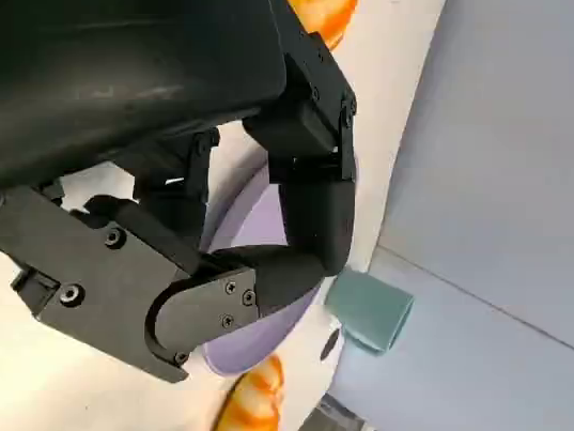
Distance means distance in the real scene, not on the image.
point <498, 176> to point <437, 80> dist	132 mm
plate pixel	<234, 347>
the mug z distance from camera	480 mm
